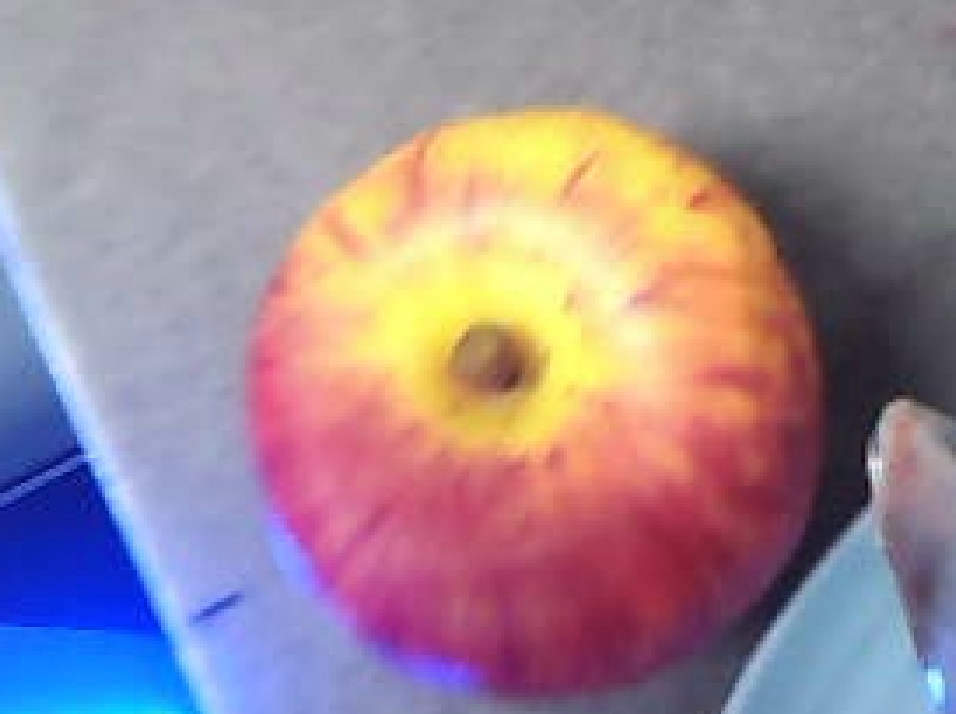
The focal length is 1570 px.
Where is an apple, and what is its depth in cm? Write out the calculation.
Position in the image: (534, 393)
Edges: (535, 110), (535, 694)
Span in the image = 694 - 110 = 584 px
Physical span ~ 6.7 cm
Distance = focal length * physical span / span in the image = 1570 * 6.7 / 584 = 18.0 cm
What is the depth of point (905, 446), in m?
0.110
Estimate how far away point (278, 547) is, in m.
0.239
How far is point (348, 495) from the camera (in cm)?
18.1
